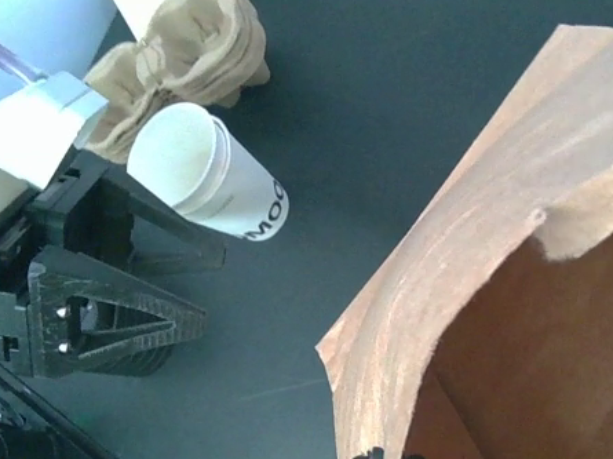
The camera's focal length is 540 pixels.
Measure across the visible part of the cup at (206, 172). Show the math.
Actual size: about 14.2 cm
Edge pixels: (145, 124), (278, 229)
Size in the image = sqrt((278 - 145)^2 + (229 - 124)^2) = 169 px
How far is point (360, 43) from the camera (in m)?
0.527
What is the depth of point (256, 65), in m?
0.515
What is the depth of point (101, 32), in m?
0.755
